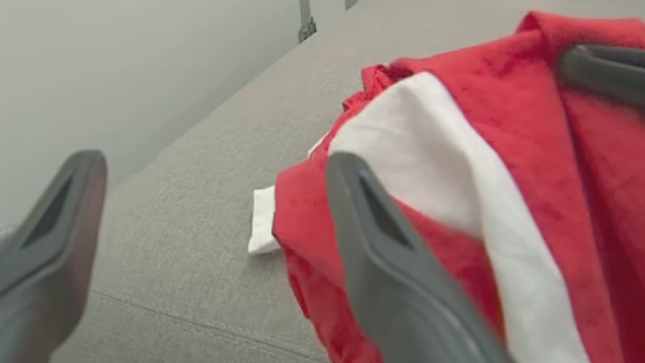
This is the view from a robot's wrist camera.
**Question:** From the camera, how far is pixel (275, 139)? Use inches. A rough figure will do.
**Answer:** Seen from the camera, pixel (275, 139) lies at a depth of 22 in.

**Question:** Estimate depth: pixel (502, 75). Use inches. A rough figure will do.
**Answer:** Pixel (502, 75) sits 6 in from the camera.

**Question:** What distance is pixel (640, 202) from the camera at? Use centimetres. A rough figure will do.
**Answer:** Relative to the camera, pixel (640, 202) sits at a depth of 14 cm.

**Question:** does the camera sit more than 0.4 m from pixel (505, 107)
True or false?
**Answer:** false

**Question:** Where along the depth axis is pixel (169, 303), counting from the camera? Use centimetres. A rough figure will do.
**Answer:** The distance from the camera to pixel (169, 303) is 41 cm.

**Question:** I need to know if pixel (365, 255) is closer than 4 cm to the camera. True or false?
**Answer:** false

